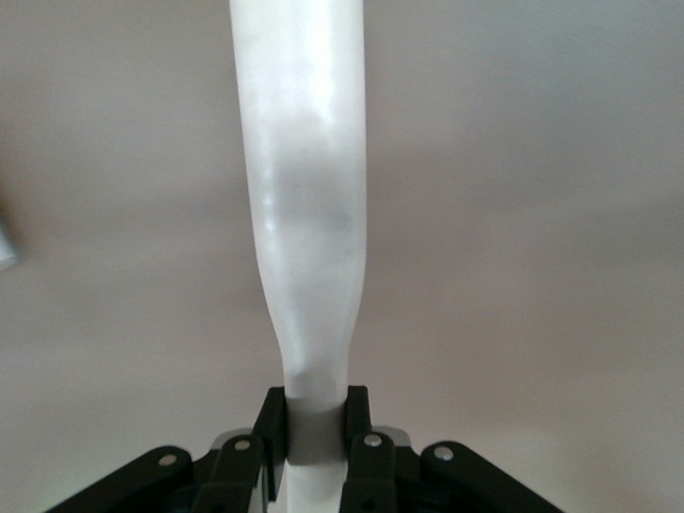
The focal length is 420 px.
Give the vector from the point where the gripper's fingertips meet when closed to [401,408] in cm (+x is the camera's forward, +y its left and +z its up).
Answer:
(21.3, -6.3, -7.8)

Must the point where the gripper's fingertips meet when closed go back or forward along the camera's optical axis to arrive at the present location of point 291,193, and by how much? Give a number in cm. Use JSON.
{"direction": "back", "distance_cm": 2.2}

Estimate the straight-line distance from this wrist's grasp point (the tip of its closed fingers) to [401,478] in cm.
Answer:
6.3

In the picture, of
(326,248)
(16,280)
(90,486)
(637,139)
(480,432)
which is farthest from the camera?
(16,280)

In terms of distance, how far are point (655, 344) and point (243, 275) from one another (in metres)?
0.33

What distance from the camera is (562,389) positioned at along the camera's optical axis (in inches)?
13.57

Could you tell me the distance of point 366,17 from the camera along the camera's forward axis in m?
0.26

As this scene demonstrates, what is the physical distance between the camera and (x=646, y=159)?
26.9 centimetres

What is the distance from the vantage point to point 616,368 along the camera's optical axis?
0.33 metres

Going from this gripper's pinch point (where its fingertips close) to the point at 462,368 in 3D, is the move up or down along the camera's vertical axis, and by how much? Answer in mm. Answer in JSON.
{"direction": "down", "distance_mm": 34}

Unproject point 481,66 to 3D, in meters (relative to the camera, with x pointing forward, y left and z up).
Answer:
(0.264, -0.088, 0.123)

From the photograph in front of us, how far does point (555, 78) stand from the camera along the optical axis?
26.0cm

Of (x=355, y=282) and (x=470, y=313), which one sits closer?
(x=355, y=282)

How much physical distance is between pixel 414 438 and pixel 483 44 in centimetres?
32.9

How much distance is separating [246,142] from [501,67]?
0.20m

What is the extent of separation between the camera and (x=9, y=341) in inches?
17.01

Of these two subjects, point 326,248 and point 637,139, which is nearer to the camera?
point 326,248

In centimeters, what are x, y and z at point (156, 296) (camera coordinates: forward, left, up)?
(37.9, 17.3, -3.5)

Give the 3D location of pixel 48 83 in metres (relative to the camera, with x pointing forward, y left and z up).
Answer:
(0.320, 0.231, 0.136)

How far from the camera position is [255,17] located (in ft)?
0.42

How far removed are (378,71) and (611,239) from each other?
0.665 feet

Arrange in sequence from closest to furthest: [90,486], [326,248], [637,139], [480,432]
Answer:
[90,486], [326,248], [637,139], [480,432]

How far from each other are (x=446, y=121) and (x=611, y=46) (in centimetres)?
10.4

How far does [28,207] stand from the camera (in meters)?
0.37

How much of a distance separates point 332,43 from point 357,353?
276 mm

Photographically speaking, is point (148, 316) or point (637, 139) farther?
point (148, 316)

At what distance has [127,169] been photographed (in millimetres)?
336
